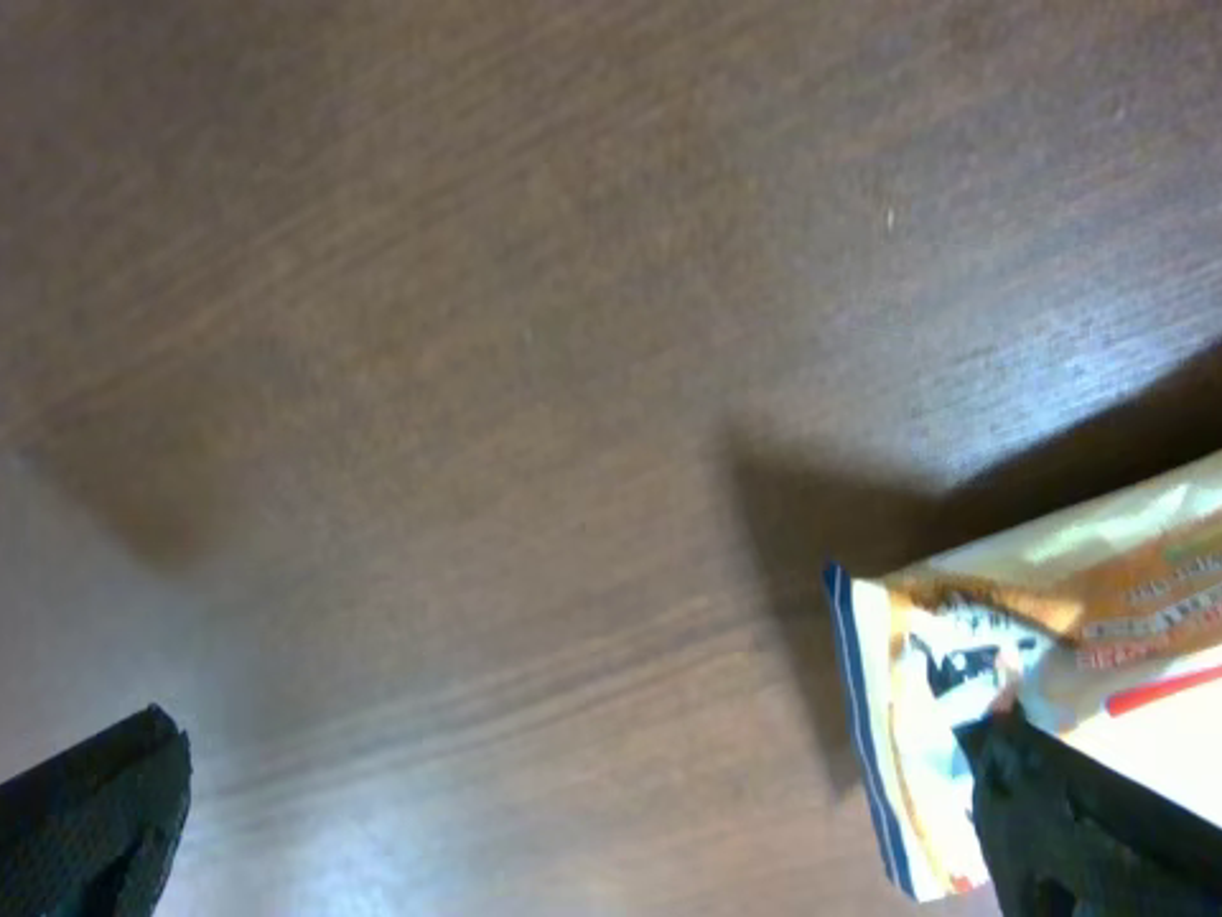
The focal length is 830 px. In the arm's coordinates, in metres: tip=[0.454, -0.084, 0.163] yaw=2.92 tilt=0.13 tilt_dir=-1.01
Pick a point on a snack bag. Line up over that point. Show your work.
Snack bag: at (1177, 612)
Spot straight below the gripper: (631, 388)
Error right in the image ≈ 0.145 m
Error up in the image ≈ -0.045 m
Image right, in the arm's axes = (cos(yaw), sin(yaw)) = (cos(2.92), sin(2.92)) = (-0.976, 0.220)
Image up, in the arm's axes = (-sin(yaw), cos(yaw)) = (-0.220, -0.976)
Move = error right × image right + error up × image up = 0.145 × (-0.976, 0.220) + (-0.045) × (-0.220, -0.976) = (-0.132, 0.076) m
New position = tip + move = (0.454, -0.084) + (-0.132, 0.076) = (0.322, -0.008) m
Distance to move = √((-0.132)² + 0.076²) = 0.152 m
Lined up to begin with (within 0.02 m)? 0.152 ≥ 0.02, so no
